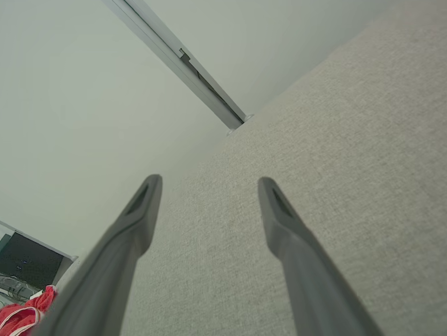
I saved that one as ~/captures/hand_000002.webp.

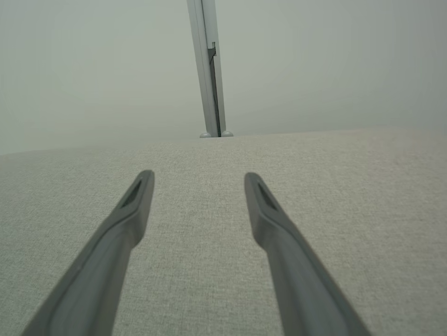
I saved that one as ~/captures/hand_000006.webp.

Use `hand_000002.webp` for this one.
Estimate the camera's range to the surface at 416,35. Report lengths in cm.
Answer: Seen from the camera, the surface at 416,35 lies at a depth of 25.8 centimetres.
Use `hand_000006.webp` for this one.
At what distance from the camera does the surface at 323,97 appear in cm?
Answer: The surface at 323,97 appears at a camera distance of 64.4 centimetres.
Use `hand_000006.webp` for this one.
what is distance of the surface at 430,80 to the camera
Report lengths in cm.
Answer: The surface at 430,80 has a depth from the camera of 59.3 centimetres.
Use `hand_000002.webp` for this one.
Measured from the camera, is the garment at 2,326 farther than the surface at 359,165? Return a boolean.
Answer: True
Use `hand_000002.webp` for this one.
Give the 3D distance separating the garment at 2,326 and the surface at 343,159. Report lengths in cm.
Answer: A straight line from the garment at 2,326 to the surface at 343,159 would be 58.0 centimetres long.
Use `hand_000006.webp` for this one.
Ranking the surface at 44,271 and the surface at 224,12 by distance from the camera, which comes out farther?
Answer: In terms of distance to the camera, between the surface at 44,271 and the surface at 224,12 the larger belongs to the surface at 224,12.
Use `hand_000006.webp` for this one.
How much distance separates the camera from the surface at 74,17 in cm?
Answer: From where the picture was taken, the surface at 74,17 is about 57.9 centimetres away.
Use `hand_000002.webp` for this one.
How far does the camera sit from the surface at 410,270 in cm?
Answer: The surface at 410,270 sits 13.7 centimetres from the camera.
